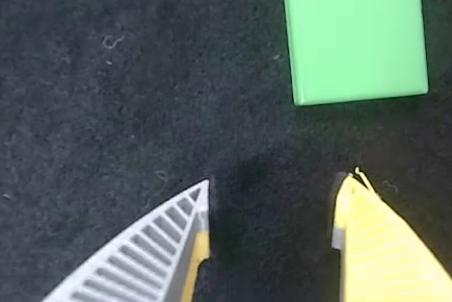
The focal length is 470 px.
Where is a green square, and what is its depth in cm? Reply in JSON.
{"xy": [353, 30], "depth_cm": 12.4}
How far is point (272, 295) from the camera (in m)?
0.136
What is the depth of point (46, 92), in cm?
13.2
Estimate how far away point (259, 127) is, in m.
0.134
